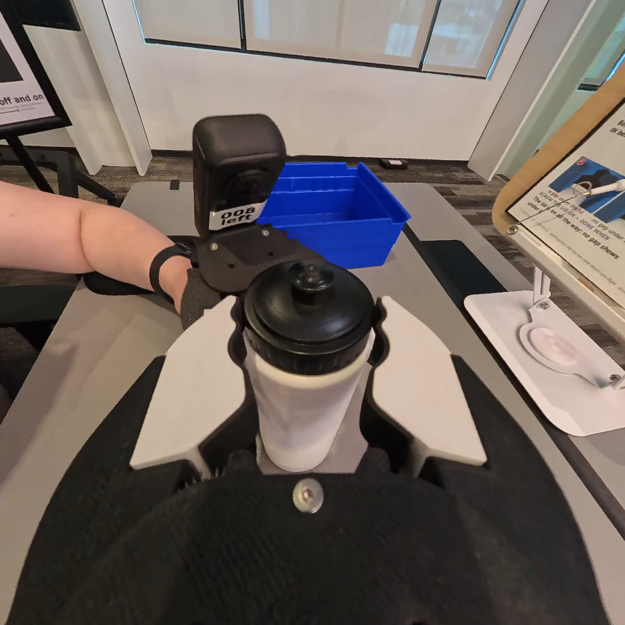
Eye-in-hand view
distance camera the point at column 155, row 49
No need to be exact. Looks like 194 centimeters.
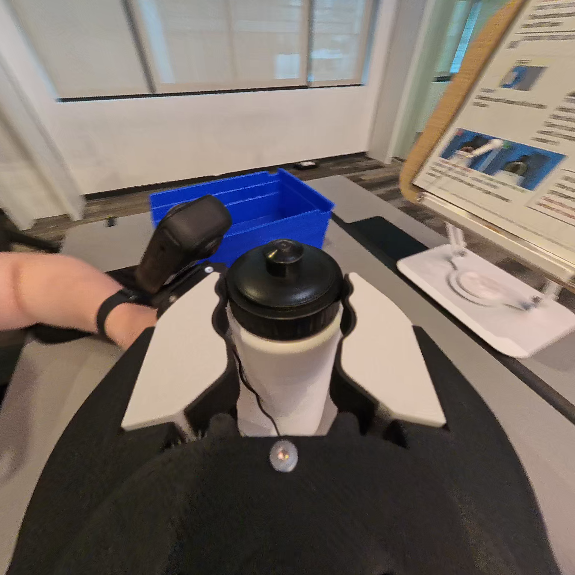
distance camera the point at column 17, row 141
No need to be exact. Looks like 179 centimeters.
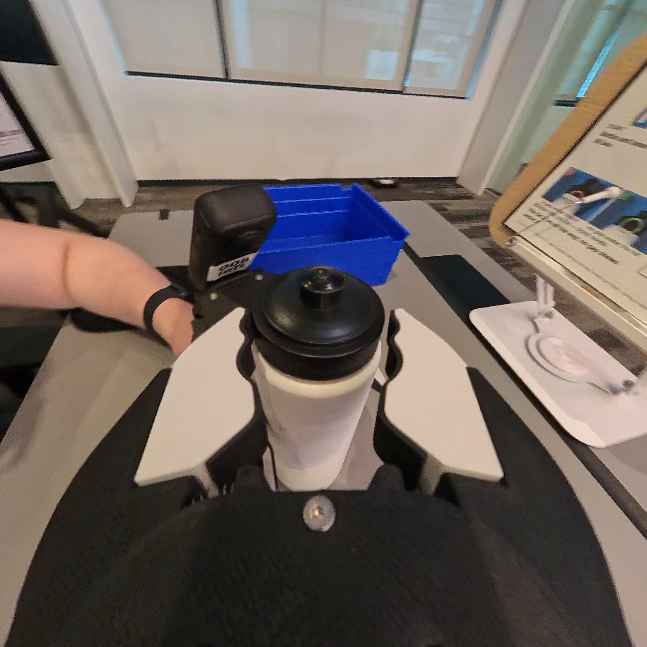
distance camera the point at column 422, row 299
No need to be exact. Looks like 47 centimeters.
